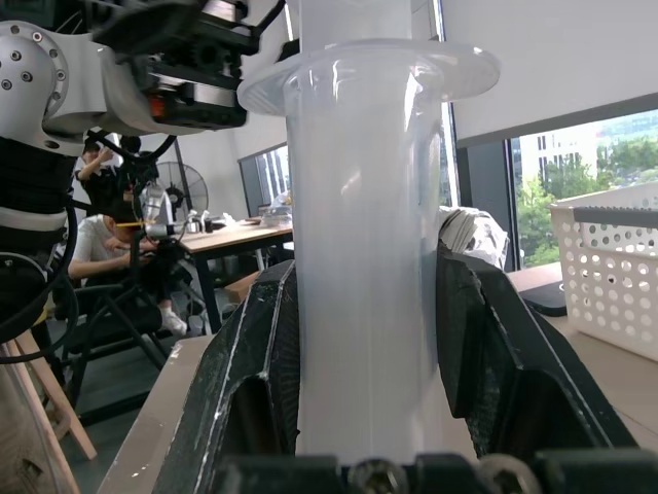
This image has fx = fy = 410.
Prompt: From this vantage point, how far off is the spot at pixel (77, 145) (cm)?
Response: 24.1 centimeters, roughly.

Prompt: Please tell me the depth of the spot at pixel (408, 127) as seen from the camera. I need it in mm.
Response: Approximately 79 millimeters.

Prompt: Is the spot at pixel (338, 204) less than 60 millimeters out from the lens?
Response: Nope.

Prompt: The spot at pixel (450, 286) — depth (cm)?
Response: It's about 7.7 centimeters away.

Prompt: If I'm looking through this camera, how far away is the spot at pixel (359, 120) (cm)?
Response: 7.8 centimeters or so.

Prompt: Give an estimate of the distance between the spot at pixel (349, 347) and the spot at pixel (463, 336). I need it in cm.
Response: approx 2.4 centimeters

